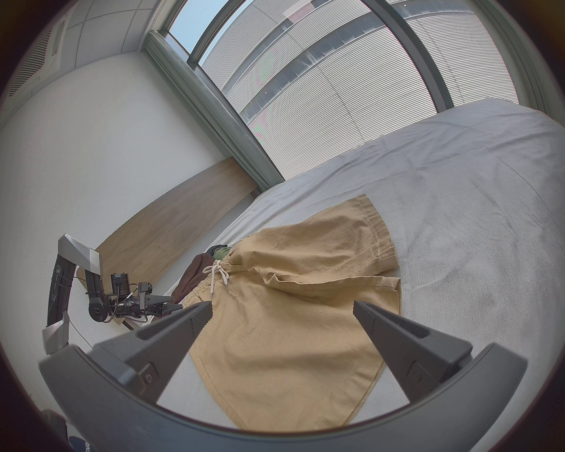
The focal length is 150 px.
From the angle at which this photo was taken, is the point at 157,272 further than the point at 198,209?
No

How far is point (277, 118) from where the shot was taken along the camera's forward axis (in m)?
1.080

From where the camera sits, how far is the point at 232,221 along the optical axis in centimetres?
119.6

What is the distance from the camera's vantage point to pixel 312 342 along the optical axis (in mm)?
149

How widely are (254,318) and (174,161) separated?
130.7 cm

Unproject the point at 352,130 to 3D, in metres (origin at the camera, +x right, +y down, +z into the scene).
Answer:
(0.494, -0.676, 0.909)

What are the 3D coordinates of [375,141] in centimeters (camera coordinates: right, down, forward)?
(51.5, -46.9, 69.8)

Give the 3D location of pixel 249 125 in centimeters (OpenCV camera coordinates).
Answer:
(-30.3, -92.1, 122.2)

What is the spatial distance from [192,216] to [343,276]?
41.76 inches

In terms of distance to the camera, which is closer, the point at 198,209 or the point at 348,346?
the point at 348,346

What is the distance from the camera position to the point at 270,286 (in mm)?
262

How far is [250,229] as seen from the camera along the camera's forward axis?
689mm

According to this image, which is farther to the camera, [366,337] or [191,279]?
[191,279]

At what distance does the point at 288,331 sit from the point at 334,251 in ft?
0.481

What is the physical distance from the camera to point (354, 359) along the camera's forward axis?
0.109m

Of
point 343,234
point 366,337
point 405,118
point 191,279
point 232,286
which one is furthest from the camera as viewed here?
point 405,118

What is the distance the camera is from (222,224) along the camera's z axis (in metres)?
1.126

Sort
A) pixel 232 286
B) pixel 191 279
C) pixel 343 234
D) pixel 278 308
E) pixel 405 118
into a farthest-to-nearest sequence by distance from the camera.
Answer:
pixel 405 118
pixel 191 279
pixel 232 286
pixel 343 234
pixel 278 308

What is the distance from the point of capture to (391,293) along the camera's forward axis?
12.9 centimetres

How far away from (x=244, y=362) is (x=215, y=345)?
0.097m

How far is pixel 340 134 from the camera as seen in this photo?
3.152 ft

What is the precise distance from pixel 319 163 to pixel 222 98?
111.0 cm

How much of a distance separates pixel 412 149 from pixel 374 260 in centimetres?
45.6
